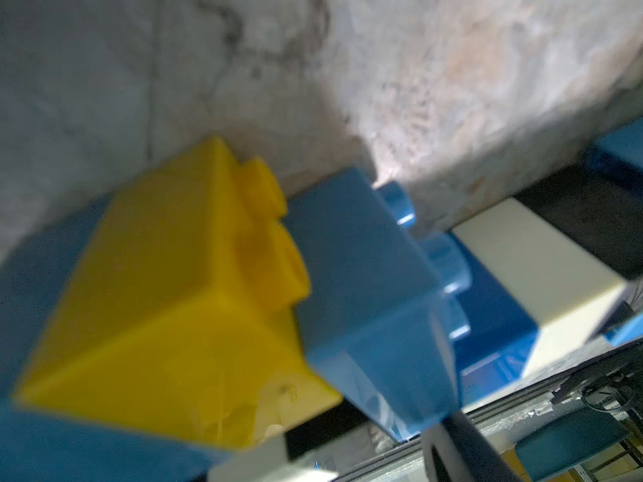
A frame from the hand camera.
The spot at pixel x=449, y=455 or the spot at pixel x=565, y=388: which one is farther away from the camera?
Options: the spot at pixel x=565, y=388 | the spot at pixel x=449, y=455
the spot at pixel x=565, y=388
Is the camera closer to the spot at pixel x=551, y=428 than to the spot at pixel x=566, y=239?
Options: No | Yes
No
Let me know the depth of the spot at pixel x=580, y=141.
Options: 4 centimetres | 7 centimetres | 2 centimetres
7 centimetres
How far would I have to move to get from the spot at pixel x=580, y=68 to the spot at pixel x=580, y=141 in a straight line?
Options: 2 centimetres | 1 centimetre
2 centimetres
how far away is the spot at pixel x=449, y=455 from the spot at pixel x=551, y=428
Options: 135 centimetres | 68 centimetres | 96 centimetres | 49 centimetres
68 centimetres
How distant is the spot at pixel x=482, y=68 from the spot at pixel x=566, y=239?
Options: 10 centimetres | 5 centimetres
5 centimetres
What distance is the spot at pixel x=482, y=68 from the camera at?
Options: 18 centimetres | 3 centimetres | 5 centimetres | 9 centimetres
5 centimetres
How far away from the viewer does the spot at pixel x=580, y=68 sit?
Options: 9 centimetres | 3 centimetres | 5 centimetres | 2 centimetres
5 centimetres
